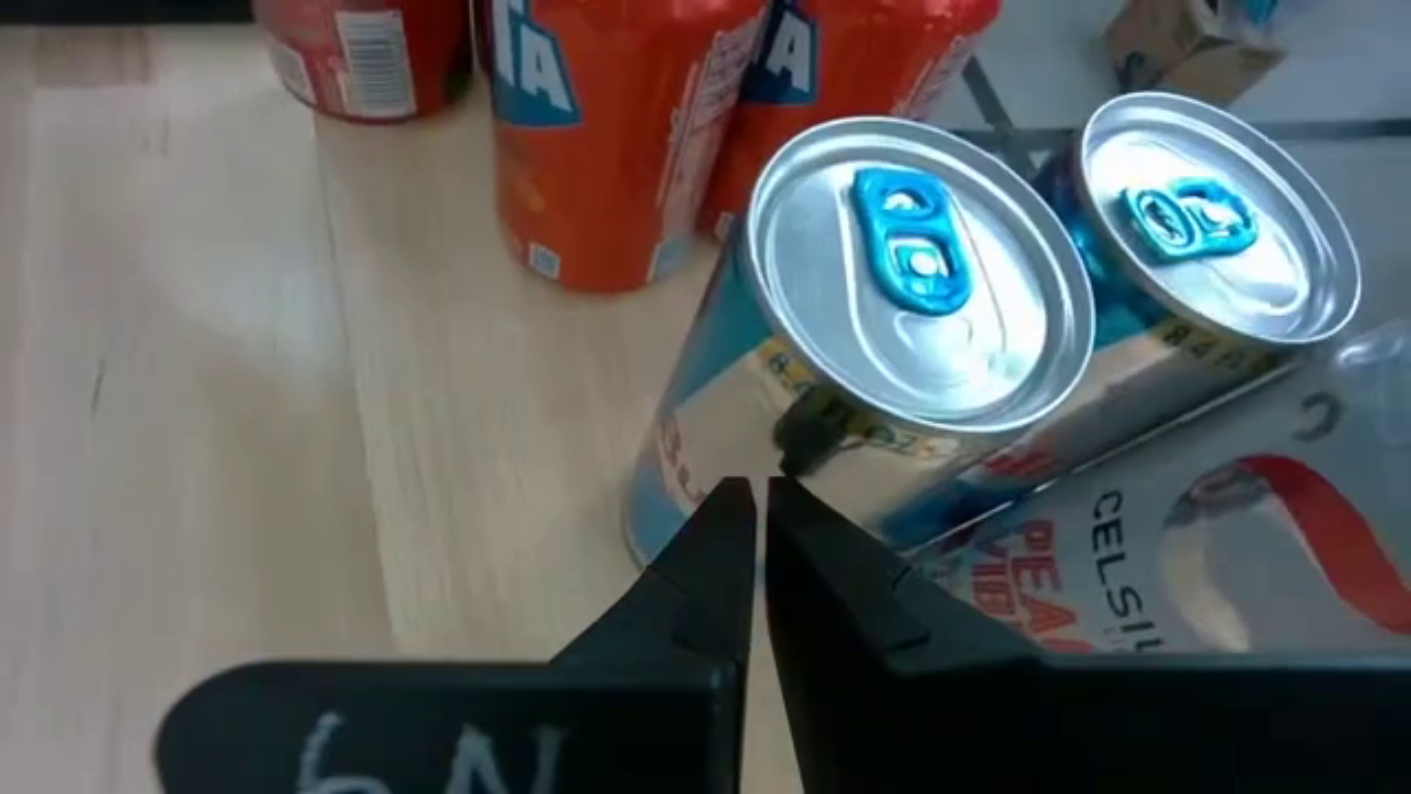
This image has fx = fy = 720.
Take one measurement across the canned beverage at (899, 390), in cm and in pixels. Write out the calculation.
Physical size ≈ 4.9 cm
Edge pixels: (699, 309), (1014, 437)
Size in pixels = √((1014 - 699)² + (437 - 309)²) = 340 px
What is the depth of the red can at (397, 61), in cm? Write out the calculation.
Physical size ≈ 6.0 cm
Edge pixels: (274, 61), (470, 61)
Size in pixels = 470 - 274 = 196 px
Depth = focal length × physical size / size in pixels = 720 × 6.0 / 196 = 22.0 cm
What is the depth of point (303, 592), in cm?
22.4
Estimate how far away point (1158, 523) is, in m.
0.117
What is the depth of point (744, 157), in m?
0.214
